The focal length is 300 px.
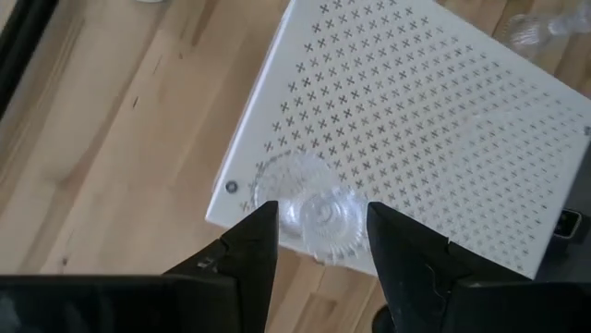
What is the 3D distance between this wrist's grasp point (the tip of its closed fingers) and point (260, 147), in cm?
12.7

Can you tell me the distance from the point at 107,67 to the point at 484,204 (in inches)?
16.56

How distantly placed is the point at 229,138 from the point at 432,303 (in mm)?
334

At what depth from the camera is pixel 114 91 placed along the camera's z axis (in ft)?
1.111

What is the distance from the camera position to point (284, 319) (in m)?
0.410

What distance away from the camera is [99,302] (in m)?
0.034

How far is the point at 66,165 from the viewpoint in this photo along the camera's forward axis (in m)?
0.334

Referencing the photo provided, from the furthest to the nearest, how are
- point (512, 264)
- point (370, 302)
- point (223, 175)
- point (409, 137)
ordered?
point (370, 302) > point (512, 264) > point (409, 137) > point (223, 175)

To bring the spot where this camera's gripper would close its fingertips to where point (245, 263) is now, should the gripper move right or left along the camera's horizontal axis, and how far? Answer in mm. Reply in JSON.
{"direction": "left", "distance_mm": 21}

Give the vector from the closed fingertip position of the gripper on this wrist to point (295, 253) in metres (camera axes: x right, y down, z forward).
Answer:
(-0.012, 0.096, 0.297)

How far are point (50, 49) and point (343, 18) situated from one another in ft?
1.044

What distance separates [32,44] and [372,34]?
352 millimetres

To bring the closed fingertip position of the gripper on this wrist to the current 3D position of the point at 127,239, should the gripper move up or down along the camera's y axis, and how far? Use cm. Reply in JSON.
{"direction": "down", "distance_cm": 6.4}

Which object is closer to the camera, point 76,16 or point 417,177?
point 417,177

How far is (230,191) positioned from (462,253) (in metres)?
0.178

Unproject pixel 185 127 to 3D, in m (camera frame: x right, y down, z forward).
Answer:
(-0.135, -0.050, 0.359)

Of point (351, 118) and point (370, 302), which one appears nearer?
point (351, 118)

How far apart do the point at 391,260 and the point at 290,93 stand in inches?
6.59

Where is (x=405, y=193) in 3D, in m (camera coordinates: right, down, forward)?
(0.093, 0.021, 0.258)

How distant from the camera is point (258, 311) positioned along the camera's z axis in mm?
76

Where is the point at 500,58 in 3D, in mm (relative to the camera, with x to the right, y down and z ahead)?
(184, -100, 268)

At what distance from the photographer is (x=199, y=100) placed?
35.9 centimetres

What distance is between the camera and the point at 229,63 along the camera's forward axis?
1.190ft

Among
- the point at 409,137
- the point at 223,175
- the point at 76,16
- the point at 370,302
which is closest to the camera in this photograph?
the point at 223,175

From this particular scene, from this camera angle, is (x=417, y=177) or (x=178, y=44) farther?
(x=178, y=44)

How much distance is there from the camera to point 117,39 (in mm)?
334

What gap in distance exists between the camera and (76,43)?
326 mm
